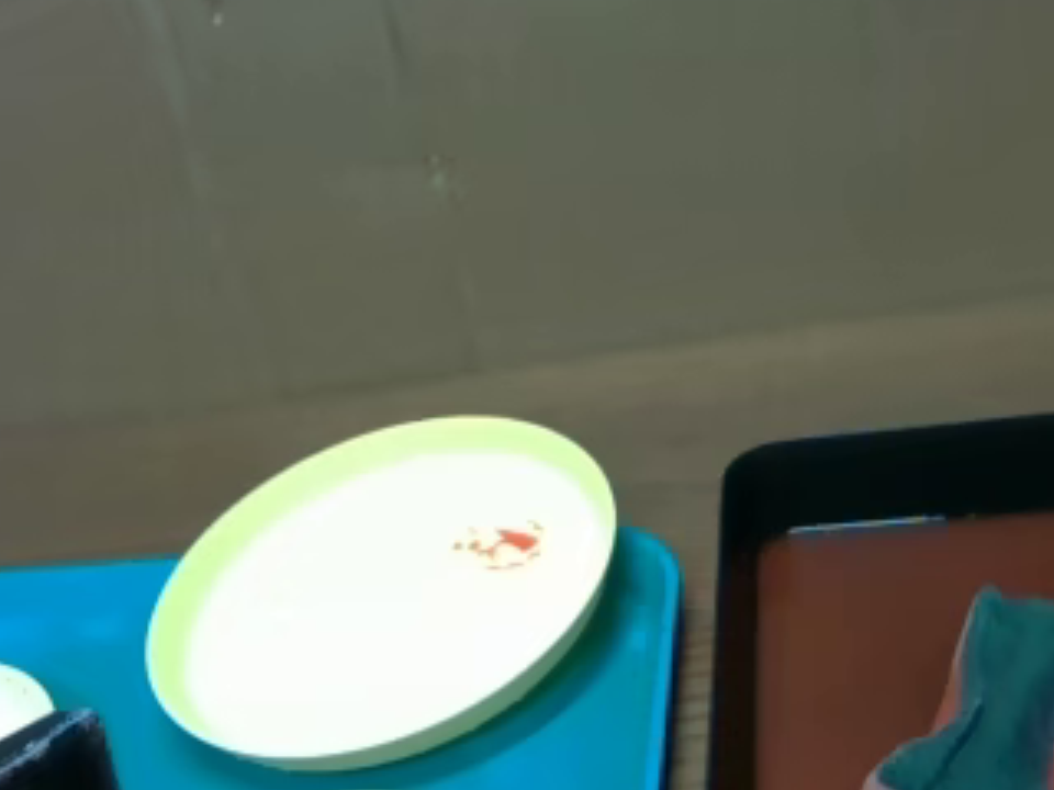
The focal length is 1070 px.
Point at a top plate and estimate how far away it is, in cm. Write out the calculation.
Pixel: (380, 597)
Endpoints: (163, 706), (608, 484)
Apparent span = sqrt((608 - 163)^2 + (706 - 484)^2) = 497 px
Physical span: about 18.4 cm
Distance from the camera = focal length * physical span / apparent span = 1070 * 18.4 / 497 = 39.6 cm
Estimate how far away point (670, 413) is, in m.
0.57
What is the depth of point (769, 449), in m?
0.42
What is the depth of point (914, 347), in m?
0.58
